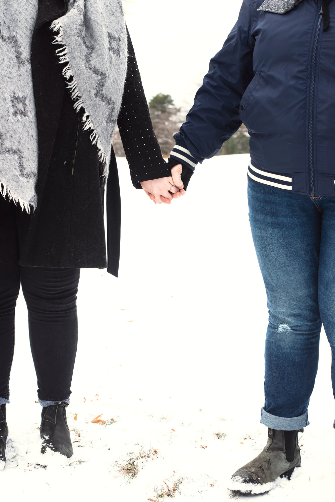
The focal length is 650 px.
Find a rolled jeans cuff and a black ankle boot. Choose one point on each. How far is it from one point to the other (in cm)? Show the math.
Rolled jeans cuff: pixel (284, 422), depth ≈ 190.5 cm
Black ankle boot: pixel (269, 463), depth ≈ 191.1 cm
Difference across the image ≈ 13.3 cm
Depth difference = 191.1 - 190.5 = 0.6 cm
Straight-line distance = √(difference across the image² + depth difference²) = √(13.3² + 0.6²) = 13.3 cm
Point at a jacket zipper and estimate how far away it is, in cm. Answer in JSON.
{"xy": [312, 102], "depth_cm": 165.8}
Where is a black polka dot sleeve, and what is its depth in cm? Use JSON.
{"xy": [138, 129], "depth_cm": 203.3}
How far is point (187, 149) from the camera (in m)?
2.059
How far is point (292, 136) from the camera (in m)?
1.701
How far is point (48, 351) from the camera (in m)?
1.984
